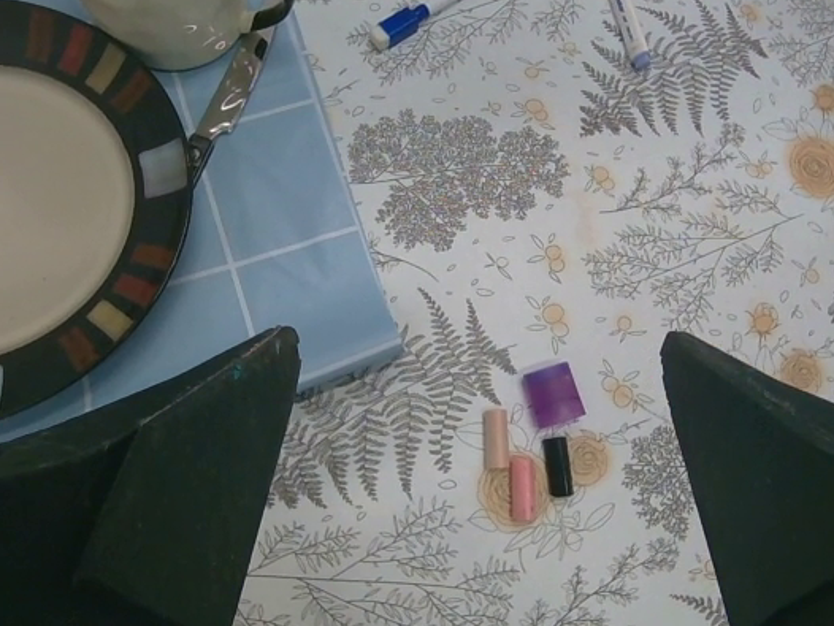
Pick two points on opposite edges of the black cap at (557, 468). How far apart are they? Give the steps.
Real size ≈ 3.0 cm
Endpoints: (553, 438), (562, 496)
Size in pixels = sqrt((562 - 553)^2 + (496 - 438)^2) = 59 px
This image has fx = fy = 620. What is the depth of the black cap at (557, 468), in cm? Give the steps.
Distance from the camera = focal length * real size / size in pixels = 620 * 3.0 / 59 = 31.5 cm
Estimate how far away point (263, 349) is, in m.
0.128
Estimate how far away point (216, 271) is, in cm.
33.1
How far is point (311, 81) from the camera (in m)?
0.368
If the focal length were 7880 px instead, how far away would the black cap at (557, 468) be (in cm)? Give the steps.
Distance from the camera = focal length * real size / size in pixels = 7880 * 3.0 / 59 = 400.7 cm
